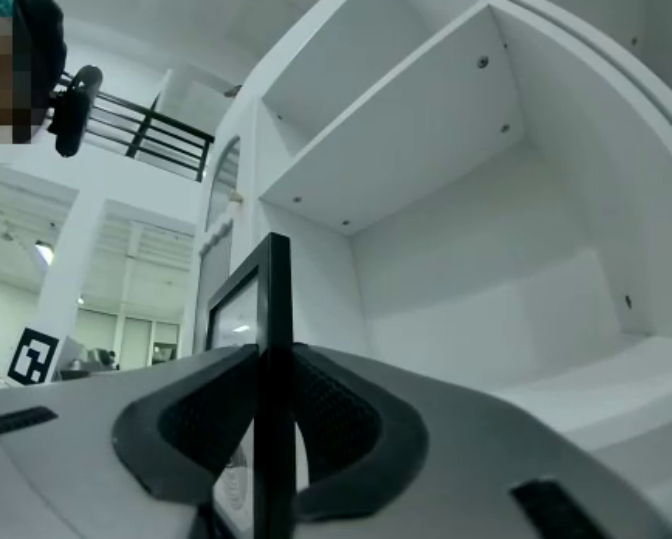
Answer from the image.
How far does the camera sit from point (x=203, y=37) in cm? 205.9
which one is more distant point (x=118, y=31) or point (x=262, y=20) point (x=262, y=20)
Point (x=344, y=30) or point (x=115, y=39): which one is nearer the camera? point (x=344, y=30)
